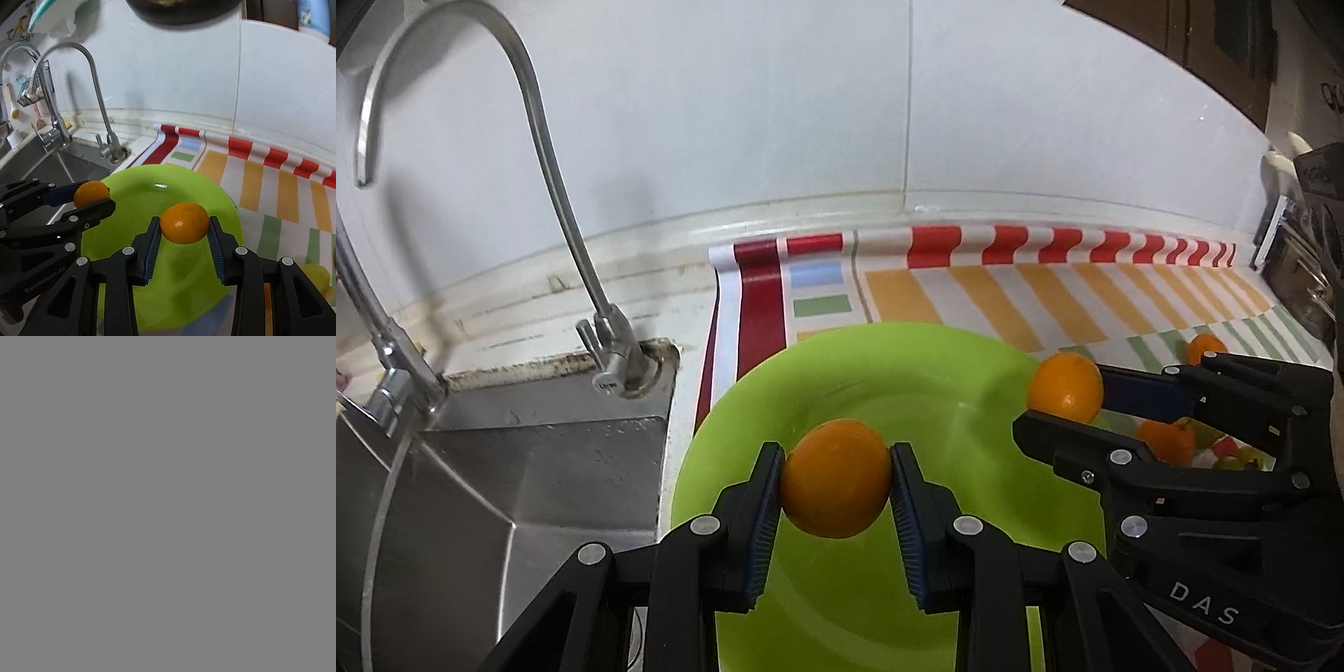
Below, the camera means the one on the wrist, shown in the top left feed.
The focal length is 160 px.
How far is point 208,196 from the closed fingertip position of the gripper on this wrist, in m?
0.080

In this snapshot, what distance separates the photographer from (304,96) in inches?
6.28

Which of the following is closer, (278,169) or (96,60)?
(278,169)

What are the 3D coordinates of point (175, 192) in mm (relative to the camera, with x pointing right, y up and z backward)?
(11, -33, -217)

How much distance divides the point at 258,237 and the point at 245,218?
32 millimetres

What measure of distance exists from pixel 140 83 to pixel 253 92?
22.6cm

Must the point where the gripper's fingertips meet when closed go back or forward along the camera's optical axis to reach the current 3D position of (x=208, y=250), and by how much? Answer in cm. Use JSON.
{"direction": "forward", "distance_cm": 2.2}

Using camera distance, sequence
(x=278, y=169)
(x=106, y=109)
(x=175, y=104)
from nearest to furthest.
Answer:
(x=278, y=169)
(x=175, y=104)
(x=106, y=109)

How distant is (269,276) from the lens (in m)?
0.052

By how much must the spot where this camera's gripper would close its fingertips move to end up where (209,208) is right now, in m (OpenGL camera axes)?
(0.036, -0.005, -0.059)

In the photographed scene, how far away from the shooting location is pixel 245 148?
25.0 centimetres

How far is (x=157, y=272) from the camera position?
0.458ft

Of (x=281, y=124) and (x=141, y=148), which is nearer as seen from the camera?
(x=281, y=124)

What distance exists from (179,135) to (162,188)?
0.440ft

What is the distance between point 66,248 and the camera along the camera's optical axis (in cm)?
7.3

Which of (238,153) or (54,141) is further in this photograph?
(54,141)

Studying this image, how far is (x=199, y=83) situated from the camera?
246 millimetres

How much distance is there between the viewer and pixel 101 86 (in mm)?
359

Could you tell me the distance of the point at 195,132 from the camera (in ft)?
0.932

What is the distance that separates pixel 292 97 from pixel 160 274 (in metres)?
0.303

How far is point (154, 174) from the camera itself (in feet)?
0.778

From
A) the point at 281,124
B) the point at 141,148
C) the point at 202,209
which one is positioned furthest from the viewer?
the point at 141,148

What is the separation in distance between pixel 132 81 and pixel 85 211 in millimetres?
296

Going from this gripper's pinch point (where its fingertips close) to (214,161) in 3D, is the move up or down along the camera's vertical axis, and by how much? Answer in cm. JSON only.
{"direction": "up", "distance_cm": 5.6}

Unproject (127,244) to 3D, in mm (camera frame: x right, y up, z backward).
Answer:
(-50, -88, -167)

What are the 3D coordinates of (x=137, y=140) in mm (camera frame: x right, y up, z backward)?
(-71, 65, -361)

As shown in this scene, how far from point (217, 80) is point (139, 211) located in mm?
237
